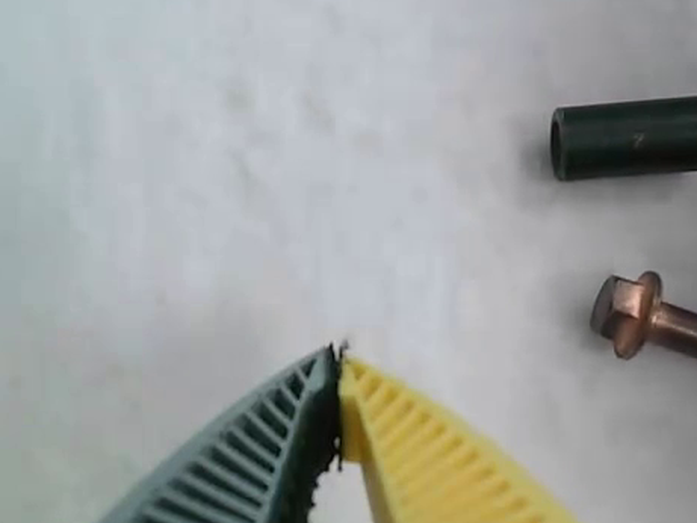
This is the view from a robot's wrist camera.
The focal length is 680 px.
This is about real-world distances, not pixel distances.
The straight-line distance between pixel <669, 263> and pixel <56, 188> is 179 mm.
In this image, pixel <245, 157> is behind pixel <458, 396> by roughly 29 mm.
distance from pixel <369, 177> to pixel <245, 157> is roughly 39 mm
Measured from the camera, pixel <15, 55> is 233 mm away.
The range from the camera to pixel <669, 263> is 174 mm.
